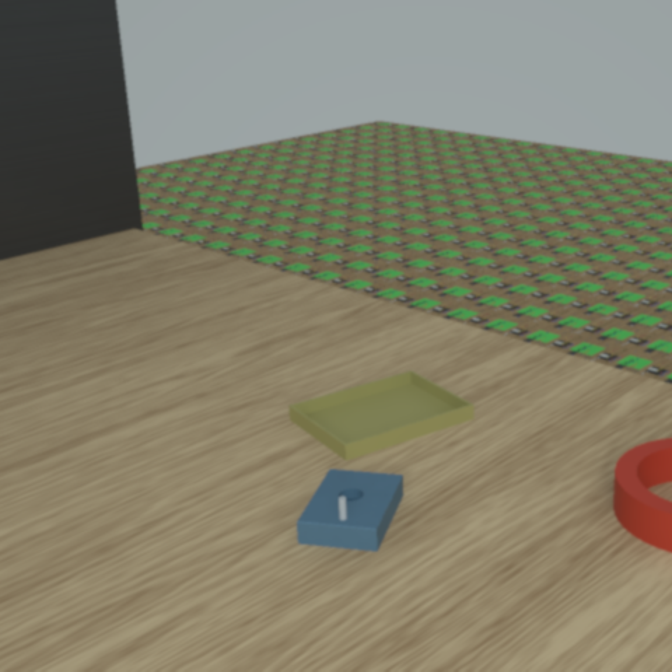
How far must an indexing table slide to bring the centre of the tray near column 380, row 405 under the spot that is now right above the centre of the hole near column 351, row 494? About 13 cm
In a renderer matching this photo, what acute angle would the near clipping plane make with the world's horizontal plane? About 69°
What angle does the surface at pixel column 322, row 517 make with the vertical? About 88°
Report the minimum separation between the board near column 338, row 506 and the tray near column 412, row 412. About 4 cm
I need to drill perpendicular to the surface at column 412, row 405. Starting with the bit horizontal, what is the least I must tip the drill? About 90°
